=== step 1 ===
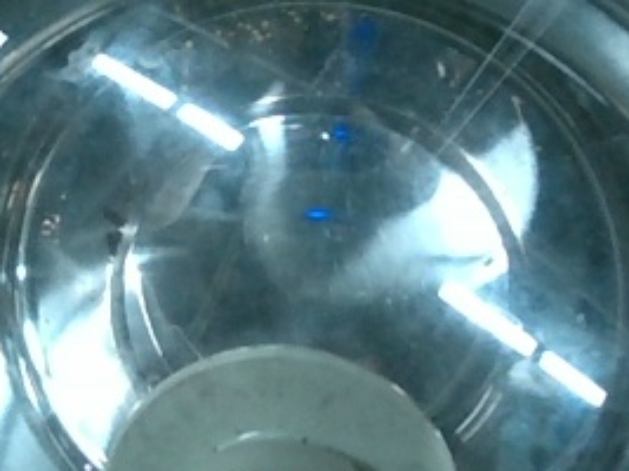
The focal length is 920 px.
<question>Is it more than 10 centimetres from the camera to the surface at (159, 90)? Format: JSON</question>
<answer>{"estimate": true}</answer>
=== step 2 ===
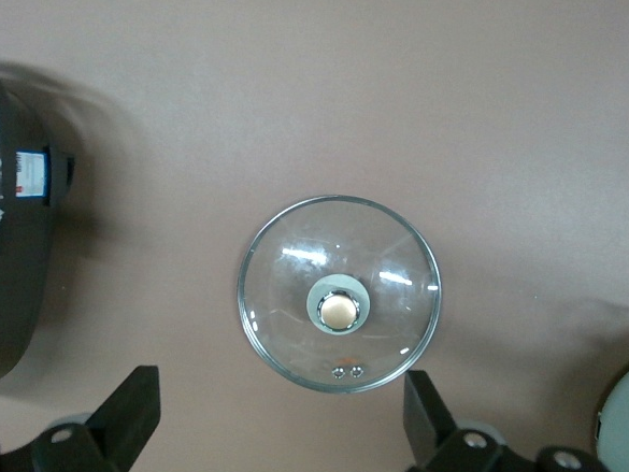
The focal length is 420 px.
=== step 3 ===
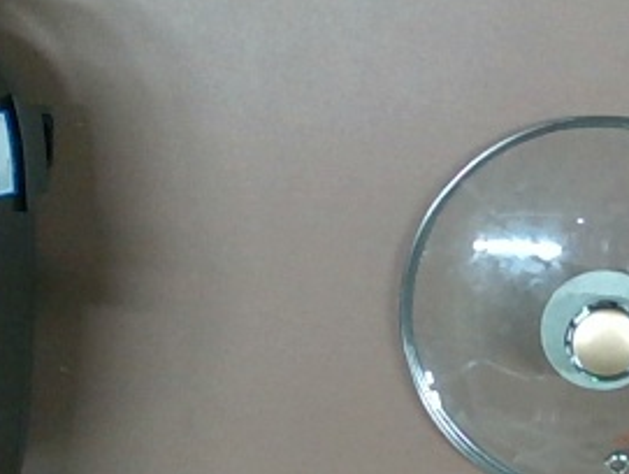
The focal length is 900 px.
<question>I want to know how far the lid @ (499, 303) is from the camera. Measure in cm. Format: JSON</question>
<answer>{"estimate_cm": 54}</answer>
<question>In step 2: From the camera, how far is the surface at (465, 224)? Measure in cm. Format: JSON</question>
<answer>{"estimate_cm": 48}</answer>
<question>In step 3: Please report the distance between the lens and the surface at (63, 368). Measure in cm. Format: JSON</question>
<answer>{"estimate_cm": 61}</answer>
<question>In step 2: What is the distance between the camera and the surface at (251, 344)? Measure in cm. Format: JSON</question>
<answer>{"estimate_cm": 51}</answer>
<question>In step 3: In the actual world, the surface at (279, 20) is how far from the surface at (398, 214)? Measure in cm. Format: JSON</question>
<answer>{"estimate_cm": 14}</answer>
